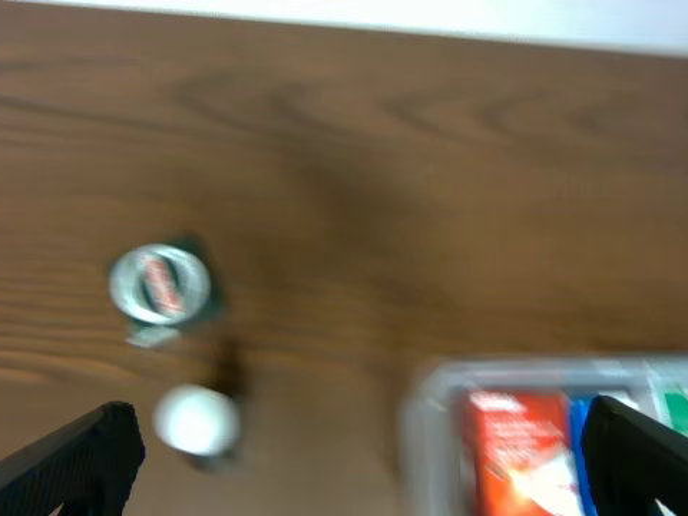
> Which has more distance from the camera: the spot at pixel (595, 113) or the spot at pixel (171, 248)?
spot at pixel (595, 113)
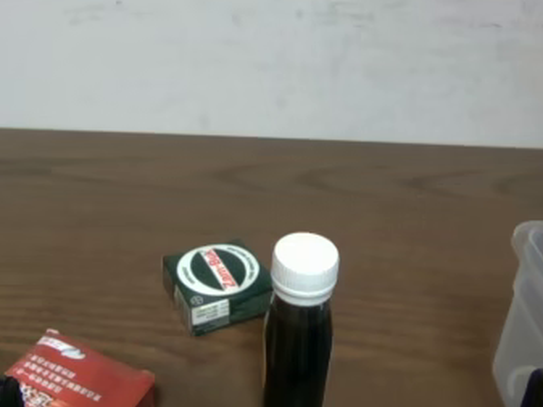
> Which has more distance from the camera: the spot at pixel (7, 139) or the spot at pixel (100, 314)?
spot at pixel (7, 139)
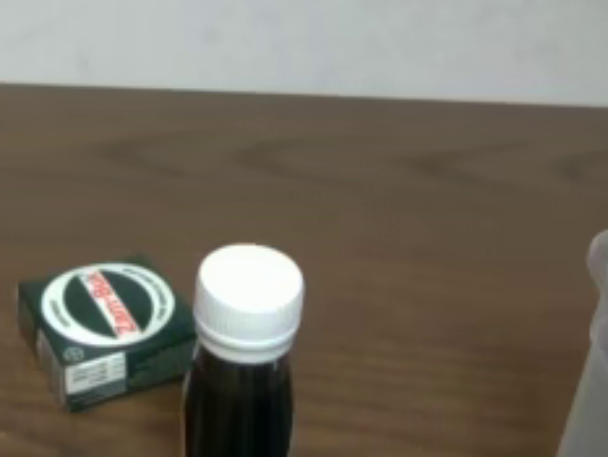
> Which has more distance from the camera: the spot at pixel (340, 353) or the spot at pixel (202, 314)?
spot at pixel (340, 353)
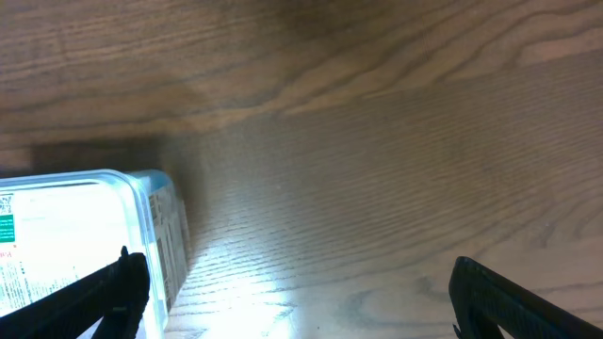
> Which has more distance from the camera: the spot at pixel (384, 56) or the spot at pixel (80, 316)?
spot at pixel (384, 56)
